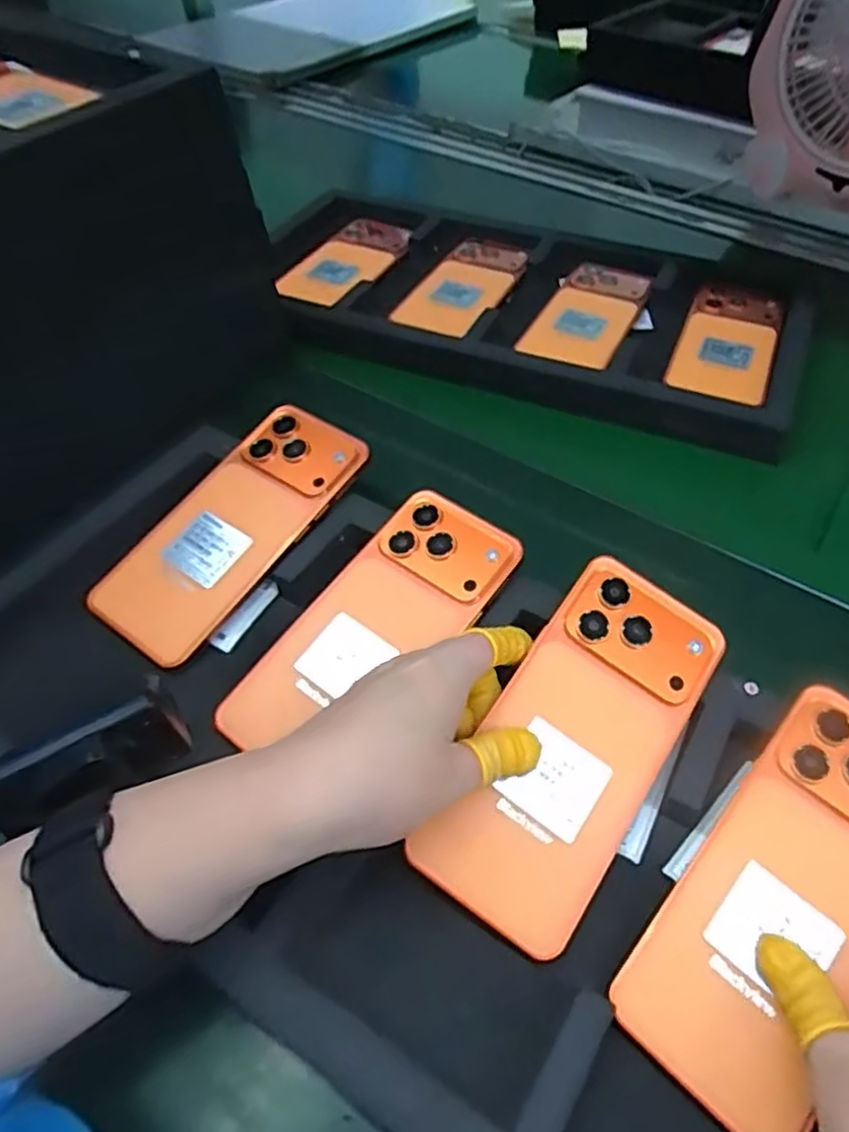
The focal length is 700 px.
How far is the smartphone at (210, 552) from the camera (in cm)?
40.1
